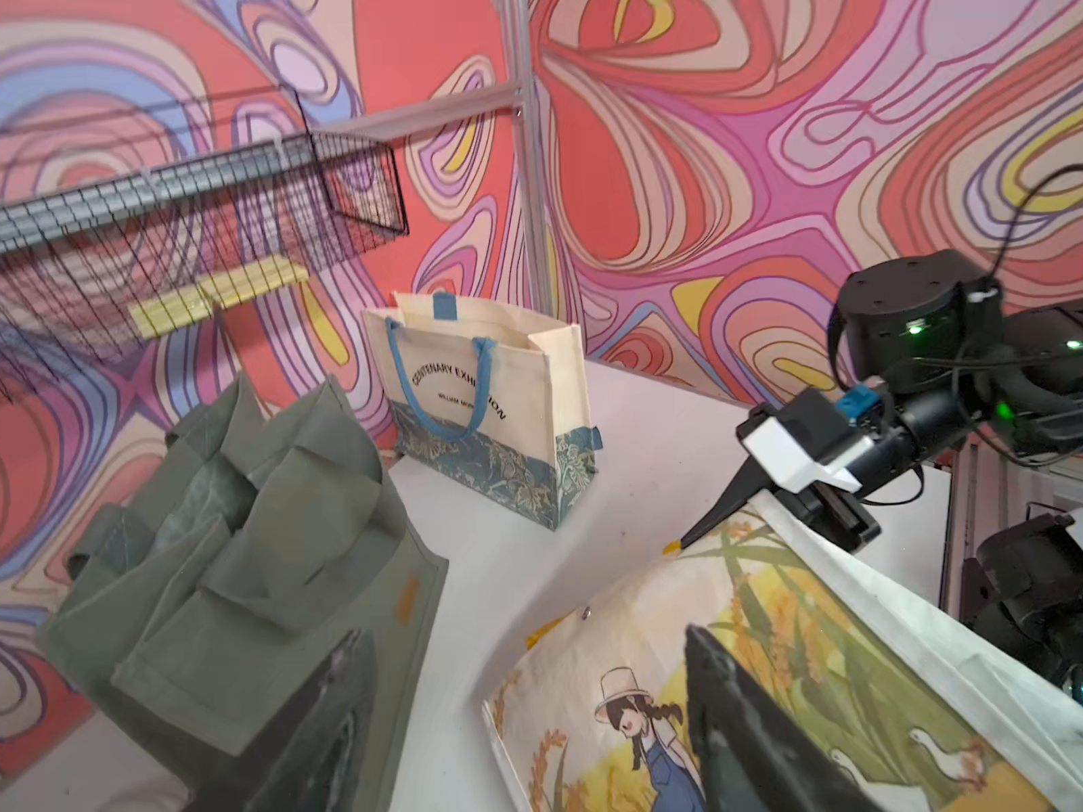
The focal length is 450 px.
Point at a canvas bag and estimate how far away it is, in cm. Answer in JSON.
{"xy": [478, 365], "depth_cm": 55.4}
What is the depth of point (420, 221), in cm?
74.4
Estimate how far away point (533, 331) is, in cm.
62.0
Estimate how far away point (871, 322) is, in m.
0.283
